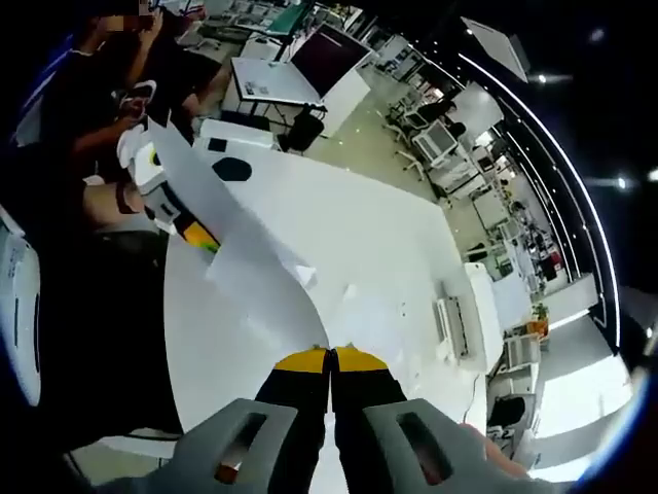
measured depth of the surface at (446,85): 305.1 centimeters
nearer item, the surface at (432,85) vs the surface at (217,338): the surface at (217,338)
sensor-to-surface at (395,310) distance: 58.0 centimeters
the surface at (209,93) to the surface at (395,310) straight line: 186.5 centimeters
